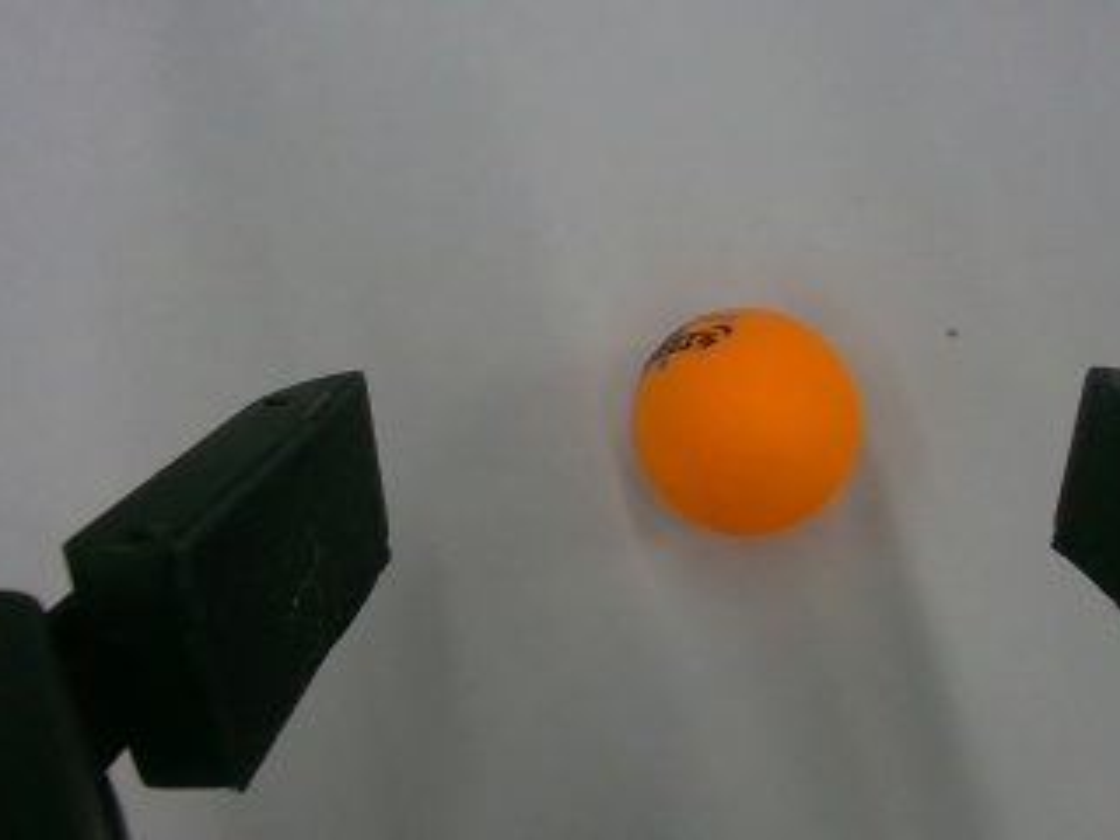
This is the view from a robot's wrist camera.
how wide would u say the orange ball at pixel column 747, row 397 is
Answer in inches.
roughly 1.4 inches
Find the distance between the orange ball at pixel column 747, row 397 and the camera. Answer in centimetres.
roughly 11.8 centimetres
